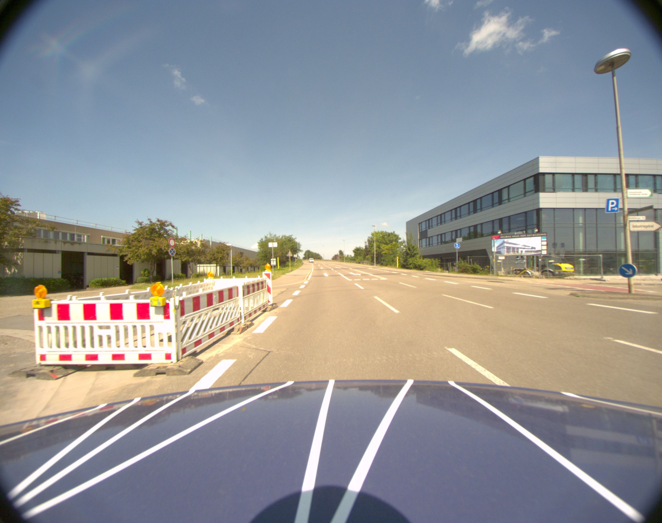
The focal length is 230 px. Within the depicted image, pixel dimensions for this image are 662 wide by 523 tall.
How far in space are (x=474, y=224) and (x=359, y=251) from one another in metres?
39.1

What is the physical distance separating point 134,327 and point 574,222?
137ft

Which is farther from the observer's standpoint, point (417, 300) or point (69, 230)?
point (69, 230)

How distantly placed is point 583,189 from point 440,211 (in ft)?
77.1

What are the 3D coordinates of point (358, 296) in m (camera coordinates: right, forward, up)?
(1.22, 10.96, -1.52)

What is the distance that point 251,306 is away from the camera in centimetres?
638

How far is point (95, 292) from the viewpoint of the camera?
16.8 meters

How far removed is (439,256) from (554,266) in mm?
29340

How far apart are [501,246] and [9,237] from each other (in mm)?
35943

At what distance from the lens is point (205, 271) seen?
127 feet

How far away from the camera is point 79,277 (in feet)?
75.2

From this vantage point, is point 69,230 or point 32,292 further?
point 69,230

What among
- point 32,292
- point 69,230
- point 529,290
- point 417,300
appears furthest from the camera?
point 69,230

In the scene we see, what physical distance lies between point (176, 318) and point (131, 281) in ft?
92.2

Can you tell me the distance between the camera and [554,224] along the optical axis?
28.6 meters

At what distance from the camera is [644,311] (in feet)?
23.2

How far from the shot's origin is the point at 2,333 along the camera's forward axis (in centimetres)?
622

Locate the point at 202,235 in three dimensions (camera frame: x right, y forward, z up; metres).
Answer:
(-28.15, 50.60, 6.21)

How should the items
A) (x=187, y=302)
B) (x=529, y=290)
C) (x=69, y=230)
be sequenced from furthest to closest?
(x=69, y=230)
(x=529, y=290)
(x=187, y=302)

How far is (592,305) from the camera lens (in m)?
8.22

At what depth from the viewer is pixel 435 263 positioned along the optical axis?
29941mm

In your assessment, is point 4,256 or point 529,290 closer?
point 529,290

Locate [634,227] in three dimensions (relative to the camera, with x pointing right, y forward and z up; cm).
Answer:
(1271, 978, 152)
